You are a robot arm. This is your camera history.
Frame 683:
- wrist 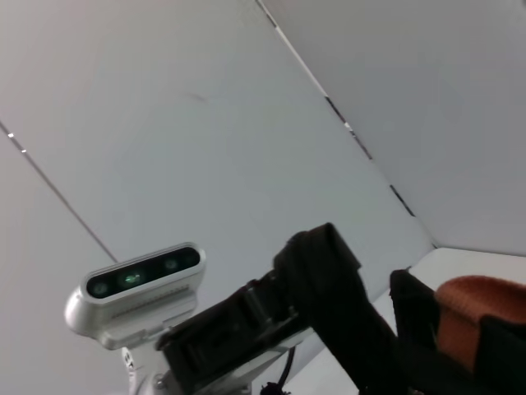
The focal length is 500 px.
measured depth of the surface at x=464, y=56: 48 cm
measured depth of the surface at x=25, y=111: 68 cm
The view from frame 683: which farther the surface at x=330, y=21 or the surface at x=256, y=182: the surface at x=256, y=182
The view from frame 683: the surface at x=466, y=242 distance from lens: 71 cm
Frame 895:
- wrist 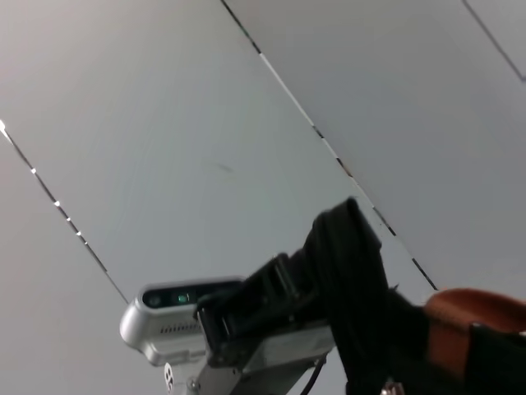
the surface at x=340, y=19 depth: 61 cm
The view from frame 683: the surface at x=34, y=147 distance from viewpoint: 68 cm
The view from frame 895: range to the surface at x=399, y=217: 77 cm
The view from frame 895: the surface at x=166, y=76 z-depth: 79 cm
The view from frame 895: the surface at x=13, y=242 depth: 72 cm
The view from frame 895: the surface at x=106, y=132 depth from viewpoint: 76 cm
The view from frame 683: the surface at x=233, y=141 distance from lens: 74 cm
